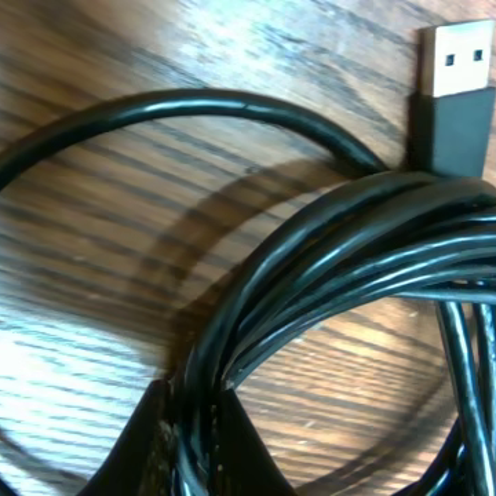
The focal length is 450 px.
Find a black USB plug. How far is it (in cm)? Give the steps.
Position in the image: (452, 101)
Opposite edges: (419, 90), (493, 102)
Size in the image = sqrt((493 - 419)^2 + (102 - 90)^2) = 75 px
True size ≈ 1.6 cm
Distance from the camera = focal length * true size / size in the image = 450 * 1.6 / 75 = 9.6 cm
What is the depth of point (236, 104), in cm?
8.5
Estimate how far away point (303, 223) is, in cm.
8.7
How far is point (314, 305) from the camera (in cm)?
9.1
